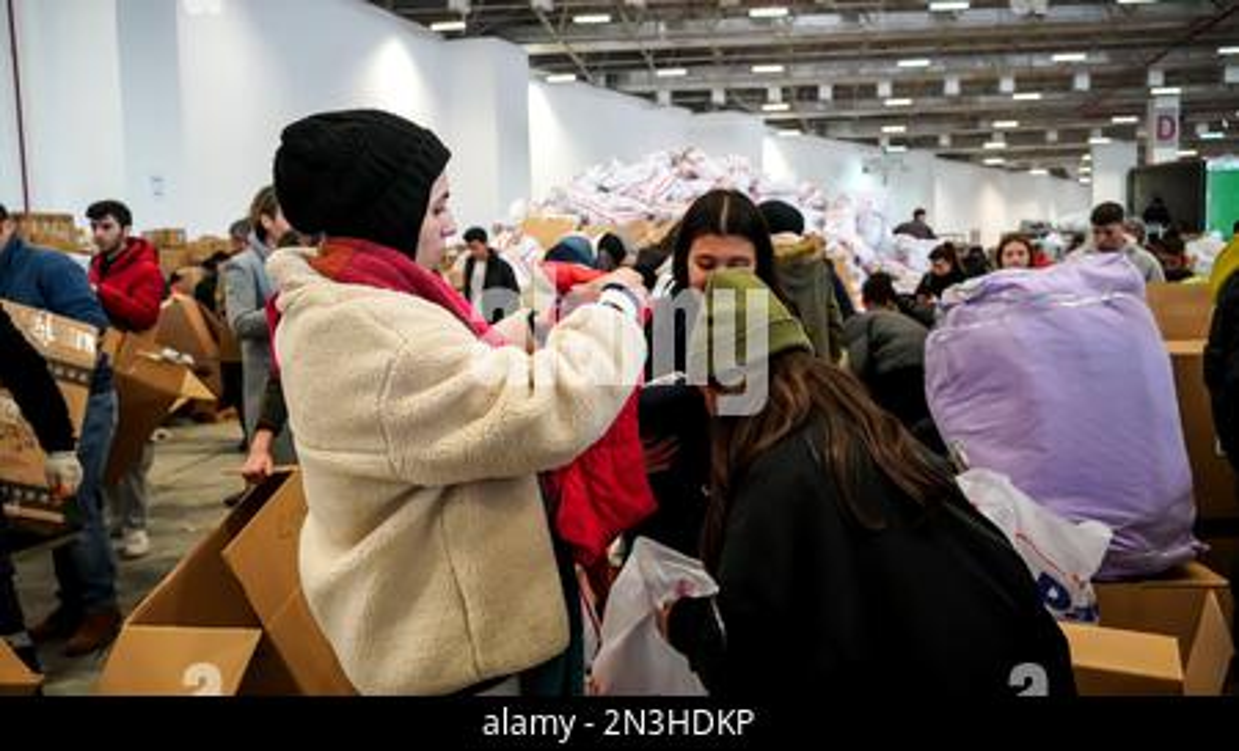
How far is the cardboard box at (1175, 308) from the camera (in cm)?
355.5
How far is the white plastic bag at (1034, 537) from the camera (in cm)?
198.2
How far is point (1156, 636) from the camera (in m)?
2.164
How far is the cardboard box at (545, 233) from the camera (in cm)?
784.6
